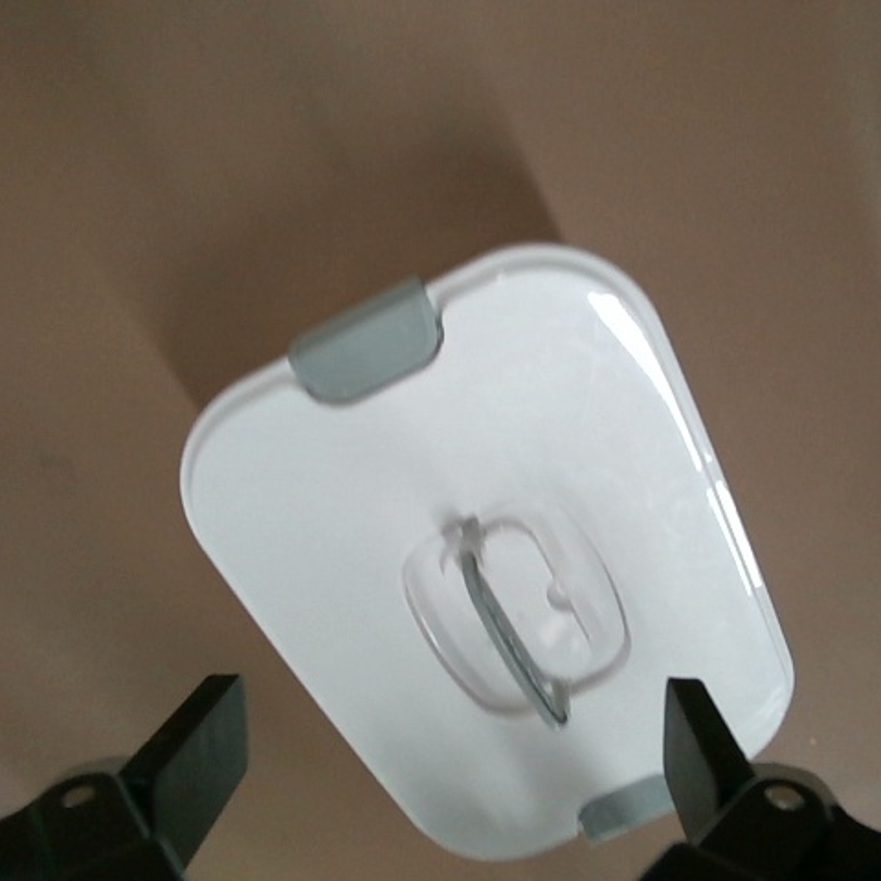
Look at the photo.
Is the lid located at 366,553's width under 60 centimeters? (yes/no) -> Yes
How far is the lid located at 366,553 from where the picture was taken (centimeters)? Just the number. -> 34.3
